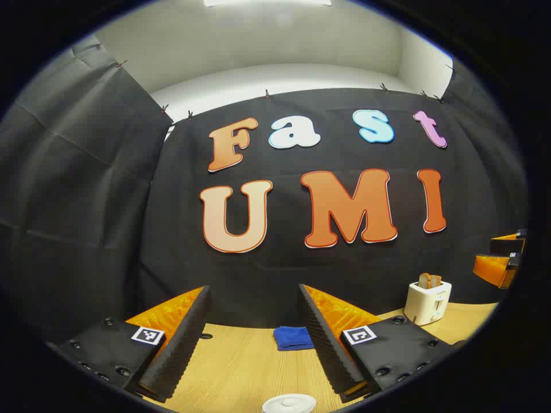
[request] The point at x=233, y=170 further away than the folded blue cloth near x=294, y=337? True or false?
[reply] True.
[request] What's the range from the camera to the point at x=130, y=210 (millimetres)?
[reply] That's 631 millimetres.
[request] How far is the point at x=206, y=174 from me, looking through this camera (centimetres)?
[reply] Maybe 82.2 centimetres.
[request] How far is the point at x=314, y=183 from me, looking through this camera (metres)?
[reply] About 0.717 metres.
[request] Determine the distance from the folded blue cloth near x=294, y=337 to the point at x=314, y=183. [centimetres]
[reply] Roughly 65.6 centimetres.
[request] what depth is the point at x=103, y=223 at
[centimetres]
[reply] Depth: 46.3 centimetres.
